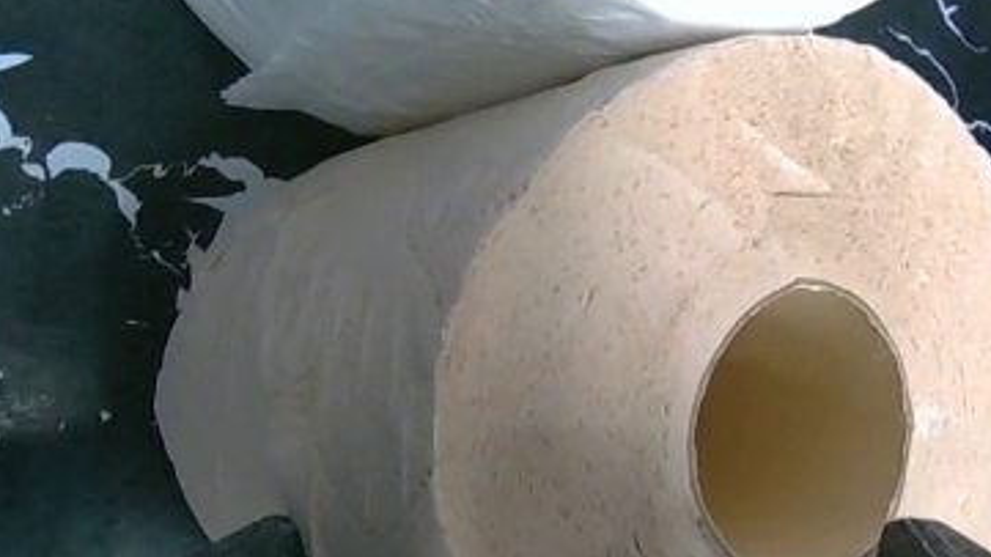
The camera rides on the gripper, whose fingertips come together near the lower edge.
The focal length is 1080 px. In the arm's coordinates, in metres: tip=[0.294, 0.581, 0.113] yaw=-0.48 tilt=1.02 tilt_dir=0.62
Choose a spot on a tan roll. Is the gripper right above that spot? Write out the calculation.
Tan roll: pixel (566, 297)
Going straight down, the gripper lands at: (591, 537)
Gap right in the picture ≈ -0.018 m
Gap up in the picture ≈ 0.031 m
Picture right, in the arm's axes = (cos(yaw), sin(yaw)) = (cos(-0.48), sin(-0.48)) = (0.887, -0.462)
Picture up, in the arm's axes = (-sin(yaw), cos(yaw)) = (0.462, 0.887)
Move = gap right * picture right + gap up * picture up = -0.018 * (0.887, -0.462) + 0.031 * (0.462, 0.887) = (-0.002, 0.036) m
Target = tip + move = (0.294, 0.581) + (-0.002, 0.036) = (0.292, 0.617) m
Distance to move = sqrt((-0.002)^2 + 0.036^2) = 0.036 m
Lined up (within 0.02 m)? 0.036 >= 0.02, so no
